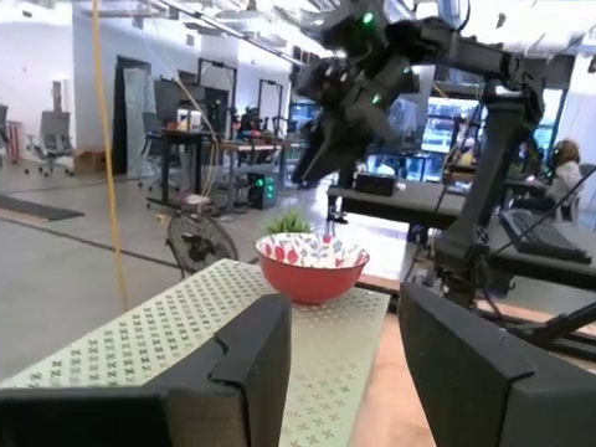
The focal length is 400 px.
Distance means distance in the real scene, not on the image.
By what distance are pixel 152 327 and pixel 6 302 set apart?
213.4 cm

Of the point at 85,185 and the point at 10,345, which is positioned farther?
the point at 85,185

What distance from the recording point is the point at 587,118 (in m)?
4.07

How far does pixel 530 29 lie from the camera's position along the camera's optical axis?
3.88 meters

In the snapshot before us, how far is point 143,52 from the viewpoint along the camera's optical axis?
14.944 ft

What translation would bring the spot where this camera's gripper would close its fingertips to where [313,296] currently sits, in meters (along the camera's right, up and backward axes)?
(0.004, -0.053, -0.296)

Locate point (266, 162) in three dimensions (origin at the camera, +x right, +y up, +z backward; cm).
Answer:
(-33.5, 65.7, -432.8)

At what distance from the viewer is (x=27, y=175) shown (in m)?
4.54

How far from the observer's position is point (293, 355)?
0.32 metres

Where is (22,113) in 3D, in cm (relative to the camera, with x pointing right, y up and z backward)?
(-301.8, 120.7, -443.1)

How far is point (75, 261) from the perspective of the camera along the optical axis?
8.304ft

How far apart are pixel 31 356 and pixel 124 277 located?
824mm

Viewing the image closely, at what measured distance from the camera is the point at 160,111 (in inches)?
137.64

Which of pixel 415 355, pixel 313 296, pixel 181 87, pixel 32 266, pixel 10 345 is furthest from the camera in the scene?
pixel 181 87

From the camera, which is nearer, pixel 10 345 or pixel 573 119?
pixel 10 345

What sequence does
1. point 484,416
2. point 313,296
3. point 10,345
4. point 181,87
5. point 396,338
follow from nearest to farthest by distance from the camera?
point 484,416 < point 313,296 < point 396,338 < point 10,345 < point 181,87

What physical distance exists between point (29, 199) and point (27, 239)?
1.14 metres

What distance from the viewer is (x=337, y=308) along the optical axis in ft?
1.37

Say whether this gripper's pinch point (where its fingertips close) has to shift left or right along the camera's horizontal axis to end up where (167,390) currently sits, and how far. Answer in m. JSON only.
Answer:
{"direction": "left", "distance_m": 0.024}

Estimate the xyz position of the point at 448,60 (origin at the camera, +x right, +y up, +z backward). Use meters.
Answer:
(0.210, 0.227, -0.554)

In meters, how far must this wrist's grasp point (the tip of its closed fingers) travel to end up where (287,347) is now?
0.02

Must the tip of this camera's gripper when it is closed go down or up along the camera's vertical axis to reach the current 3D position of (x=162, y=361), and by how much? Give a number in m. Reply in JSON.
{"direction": "down", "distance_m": 0.078}

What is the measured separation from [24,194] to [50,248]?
1619mm

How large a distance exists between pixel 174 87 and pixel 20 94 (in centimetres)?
210.8

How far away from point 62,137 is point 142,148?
2.736 feet

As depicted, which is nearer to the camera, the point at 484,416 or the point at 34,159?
the point at 484,416

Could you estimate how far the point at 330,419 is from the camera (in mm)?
248
